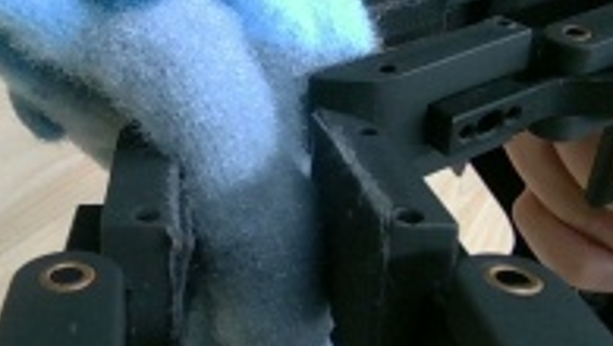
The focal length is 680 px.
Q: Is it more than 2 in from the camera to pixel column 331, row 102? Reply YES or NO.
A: YES
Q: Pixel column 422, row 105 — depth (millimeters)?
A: 116 mm
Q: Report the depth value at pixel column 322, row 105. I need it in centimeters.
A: 10.1 cm
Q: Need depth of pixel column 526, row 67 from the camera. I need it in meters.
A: 0.131 m
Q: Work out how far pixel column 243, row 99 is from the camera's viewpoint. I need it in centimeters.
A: 9.3 cm
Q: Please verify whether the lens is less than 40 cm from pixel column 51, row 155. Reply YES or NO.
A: YES
